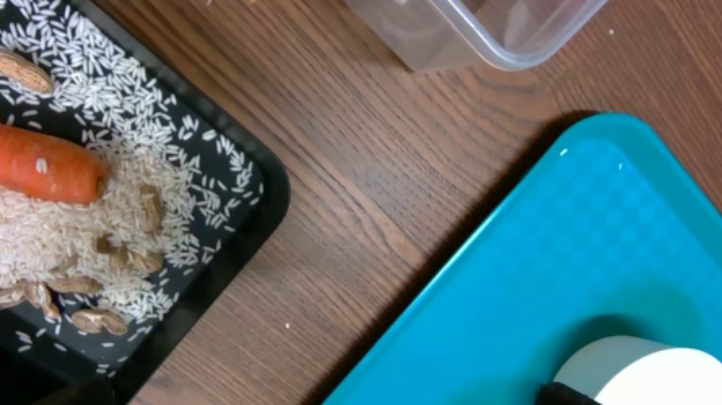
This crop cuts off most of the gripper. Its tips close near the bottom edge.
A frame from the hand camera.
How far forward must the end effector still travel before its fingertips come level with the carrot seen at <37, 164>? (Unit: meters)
Roughly 0.121 m.
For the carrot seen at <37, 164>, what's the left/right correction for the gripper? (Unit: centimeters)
13.0 cm left.
